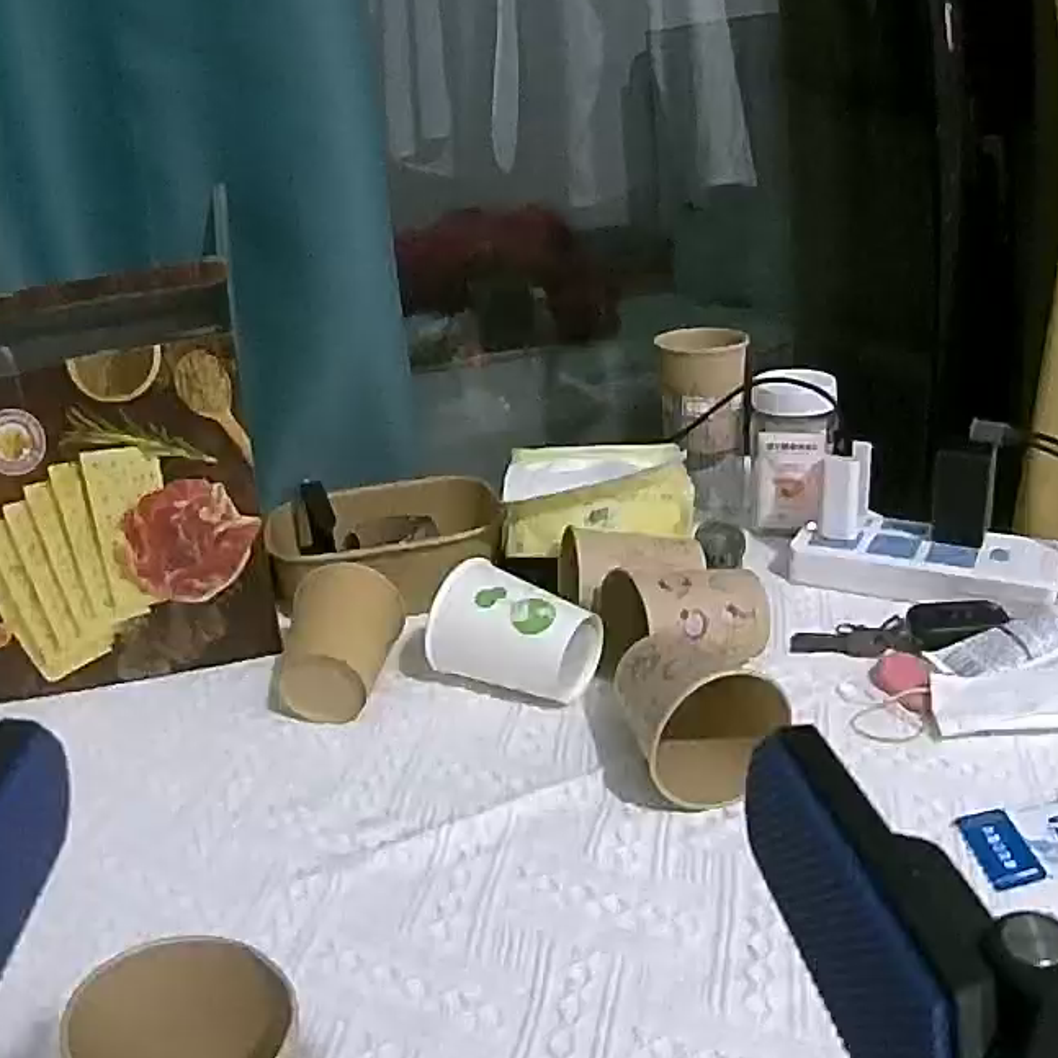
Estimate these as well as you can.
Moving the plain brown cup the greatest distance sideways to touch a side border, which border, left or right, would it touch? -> Right.
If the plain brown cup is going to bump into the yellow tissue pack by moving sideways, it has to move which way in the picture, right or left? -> Right.
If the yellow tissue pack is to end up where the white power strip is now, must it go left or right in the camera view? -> Right.
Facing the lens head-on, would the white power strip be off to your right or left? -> Left.
